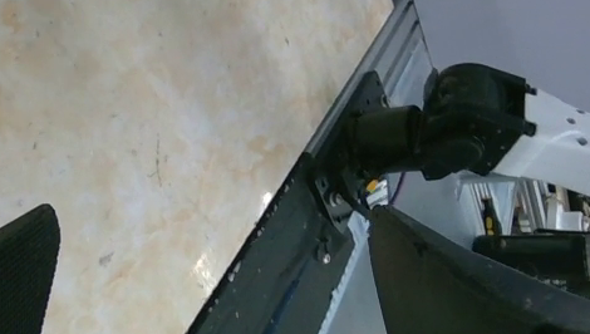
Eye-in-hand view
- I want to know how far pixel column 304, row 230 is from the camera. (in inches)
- 18.1 inches
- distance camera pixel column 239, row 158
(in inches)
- 15.6 inches
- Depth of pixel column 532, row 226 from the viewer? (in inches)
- 52.8 inches
